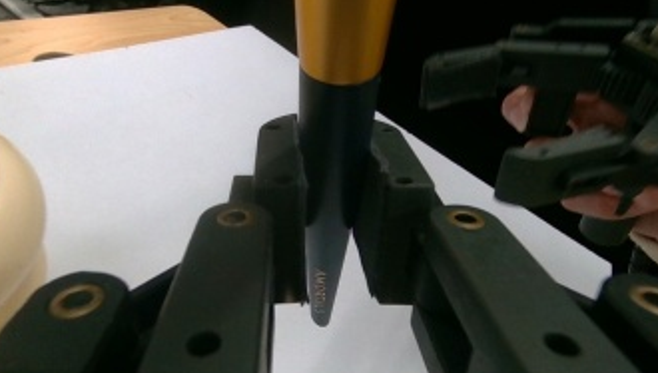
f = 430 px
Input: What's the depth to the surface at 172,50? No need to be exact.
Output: 0.43m.
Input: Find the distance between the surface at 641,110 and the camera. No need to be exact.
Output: 0.19m.
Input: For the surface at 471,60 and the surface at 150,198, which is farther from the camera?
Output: The surface at 150,198.
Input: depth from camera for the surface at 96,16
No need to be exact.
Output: 0.46m.
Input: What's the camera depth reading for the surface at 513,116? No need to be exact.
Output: 0.25m.
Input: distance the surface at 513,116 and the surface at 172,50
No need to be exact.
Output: 0.34m.
